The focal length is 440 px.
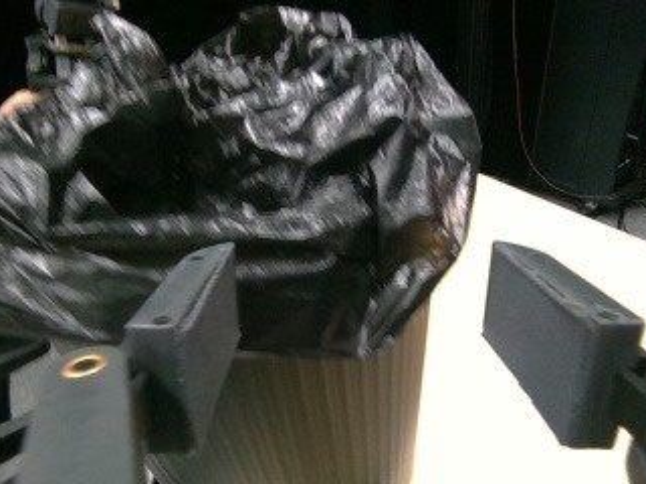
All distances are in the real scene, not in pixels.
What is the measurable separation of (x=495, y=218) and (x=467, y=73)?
118.0 centimetres

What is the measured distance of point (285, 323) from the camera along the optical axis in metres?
0.16

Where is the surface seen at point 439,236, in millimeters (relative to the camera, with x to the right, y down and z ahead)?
(44, -2, 165)

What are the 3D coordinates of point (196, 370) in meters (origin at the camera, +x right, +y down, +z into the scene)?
(-0.022, 0.022, 0.075)

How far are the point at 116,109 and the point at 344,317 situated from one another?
0.11 metres

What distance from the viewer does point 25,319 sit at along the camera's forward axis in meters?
0.16

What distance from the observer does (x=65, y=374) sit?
0.07 meters

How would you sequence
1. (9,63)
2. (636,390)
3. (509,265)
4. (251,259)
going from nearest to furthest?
(636,390) → (509,265) → (251,259) → (9,63)

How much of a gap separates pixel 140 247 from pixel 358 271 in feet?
0.25

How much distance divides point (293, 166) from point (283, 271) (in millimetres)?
45

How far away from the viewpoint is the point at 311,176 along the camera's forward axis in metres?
0.17

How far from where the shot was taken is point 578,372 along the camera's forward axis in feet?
0.23

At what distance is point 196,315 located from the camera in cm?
7.5

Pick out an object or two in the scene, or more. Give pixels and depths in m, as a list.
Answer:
- bin [319,414]: 0.214 m
- bag [249,172]: 0.178 m

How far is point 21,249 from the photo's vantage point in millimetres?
157

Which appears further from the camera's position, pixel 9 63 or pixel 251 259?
pixel 9 63

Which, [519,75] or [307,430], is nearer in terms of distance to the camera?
[307,430]

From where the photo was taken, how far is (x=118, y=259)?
156 millimetres
